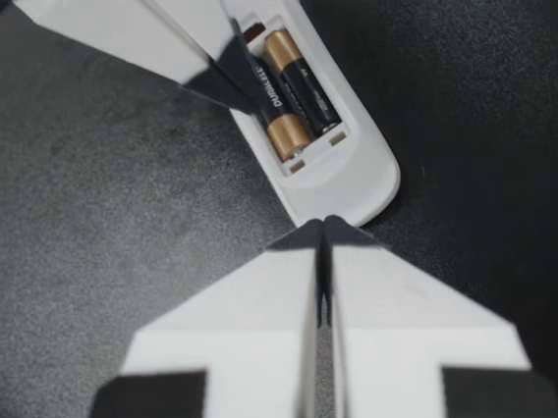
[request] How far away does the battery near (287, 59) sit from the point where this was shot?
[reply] Roughly 25.7 centimetres from the viewpoint.
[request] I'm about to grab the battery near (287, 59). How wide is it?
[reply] Approximately 1.1 centimetres.
